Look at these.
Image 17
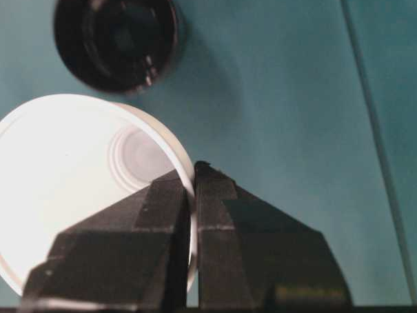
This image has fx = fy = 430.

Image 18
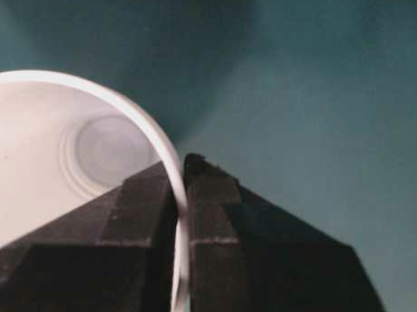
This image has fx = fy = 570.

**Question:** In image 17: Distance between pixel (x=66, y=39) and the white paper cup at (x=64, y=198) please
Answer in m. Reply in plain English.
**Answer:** About 0.145m apart.

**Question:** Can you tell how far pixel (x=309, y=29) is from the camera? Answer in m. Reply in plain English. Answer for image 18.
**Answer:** About 0.193m from the camera.

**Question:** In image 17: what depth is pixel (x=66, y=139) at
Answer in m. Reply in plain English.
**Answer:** Looks like 0.150m.

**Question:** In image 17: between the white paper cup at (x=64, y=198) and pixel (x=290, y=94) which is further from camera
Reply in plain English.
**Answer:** The more distant is pixel (x=290, y=94).

